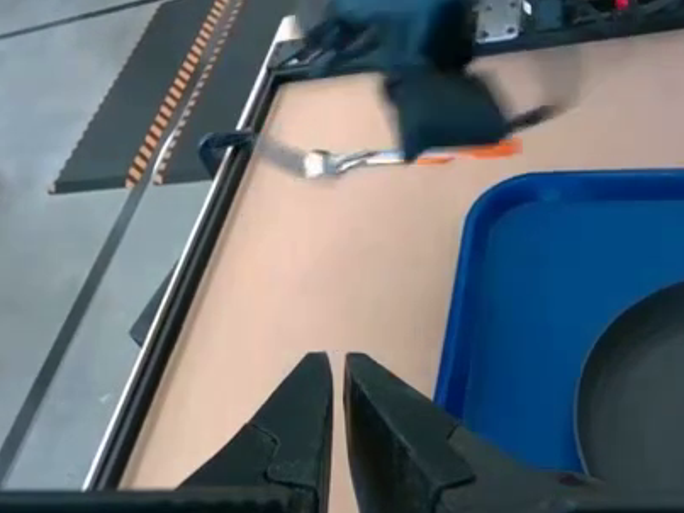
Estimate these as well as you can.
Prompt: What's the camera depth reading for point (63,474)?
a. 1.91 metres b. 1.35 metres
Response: b

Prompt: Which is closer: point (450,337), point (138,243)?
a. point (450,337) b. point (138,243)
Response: a

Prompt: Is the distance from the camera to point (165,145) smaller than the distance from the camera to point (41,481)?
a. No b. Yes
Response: a

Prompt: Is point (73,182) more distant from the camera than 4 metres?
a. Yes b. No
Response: b

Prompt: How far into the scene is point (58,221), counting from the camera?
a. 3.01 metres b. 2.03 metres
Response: b

